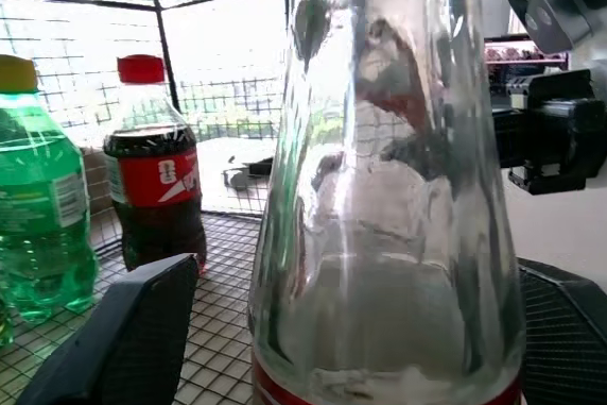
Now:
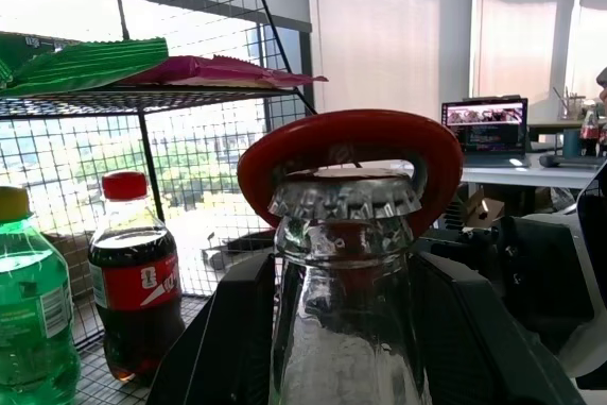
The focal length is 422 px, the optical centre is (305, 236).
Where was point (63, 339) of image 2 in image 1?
[79, 235]
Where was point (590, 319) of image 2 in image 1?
out of view
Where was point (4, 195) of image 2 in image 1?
[10, 63]
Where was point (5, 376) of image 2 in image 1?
[21, 264]
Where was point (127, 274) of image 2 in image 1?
[145, 166]
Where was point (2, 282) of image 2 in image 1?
[12, 160]
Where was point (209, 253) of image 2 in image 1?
[230, 173]
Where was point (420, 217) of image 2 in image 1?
moved
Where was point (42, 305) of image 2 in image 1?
[56, 191]
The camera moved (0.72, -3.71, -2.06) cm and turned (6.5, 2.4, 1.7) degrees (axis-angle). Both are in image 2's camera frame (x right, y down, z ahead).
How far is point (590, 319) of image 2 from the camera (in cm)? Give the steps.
Same point in image 1: out of view, so can't triangulate
Depth by eye ≈ 13.9 cm
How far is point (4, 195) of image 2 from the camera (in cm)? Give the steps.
Same point in image 1: (10, 63)
Lens distortion: small
Corrected for the turn = (10, 63) rotated by (-6.5, -2.4, -1.7) degrees = (-9, 121)
Parallax in y = 121 - 195 = -74 px
Pixels from centre = 121 - 236 = -115 px
Depth = (focal length * move down - pixels from centre * move ahead) / parallax = (422 * (-3.71) - (-115) * (-2.06)) / (-74) = (-1565.62 - 236.9) / (-74) = -1802.52 / (-74) = 24.4 cm
